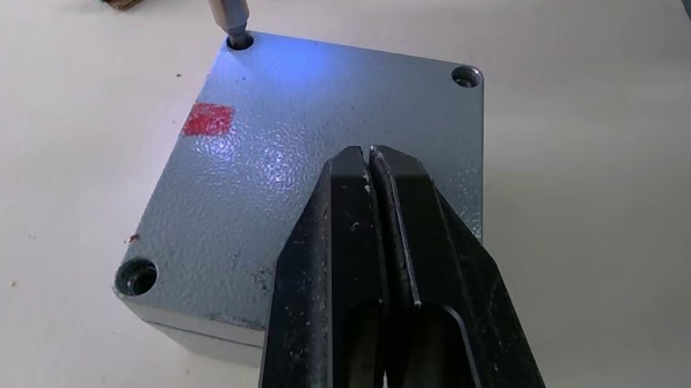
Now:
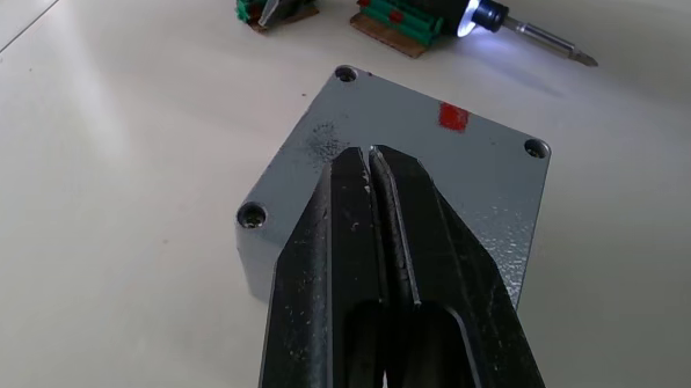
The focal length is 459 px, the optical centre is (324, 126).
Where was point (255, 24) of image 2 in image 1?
[115, 1]
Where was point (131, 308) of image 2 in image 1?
out of view
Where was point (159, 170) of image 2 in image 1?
[4, 199]
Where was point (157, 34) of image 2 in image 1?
out of view
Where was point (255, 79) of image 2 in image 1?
[120, 66]
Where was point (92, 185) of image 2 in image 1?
out of view
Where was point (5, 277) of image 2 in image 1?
out of view
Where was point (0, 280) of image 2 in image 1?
out of view
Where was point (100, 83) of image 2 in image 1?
out of view
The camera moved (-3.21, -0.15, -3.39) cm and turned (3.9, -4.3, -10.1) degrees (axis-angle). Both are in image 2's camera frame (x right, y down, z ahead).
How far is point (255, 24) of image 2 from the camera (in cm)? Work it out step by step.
Same point in image 1: (115, 1)
Lens distortion: small
With the camera's turn undone = (115, 1) rotated by (-3.9, 4.3, 10.1) degrees = (179, 7)
Disparity in x = 179 - 255 = -76 px
Pixels from centre = 179 - 324 = -145 px
Depth = (focal length · move right - pixels from centre · move ahead) / disparity = (459 · (-3.21) - (-145) · (-3.39)) / (-76) = (-1473.39 - 491.55) / (-76) = -1964.94 / (-76) = 25.9 cm
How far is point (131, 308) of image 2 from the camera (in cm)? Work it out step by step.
Same point in image 1: out of view, so can't triangulate
Depth ≈ 16.3 cm
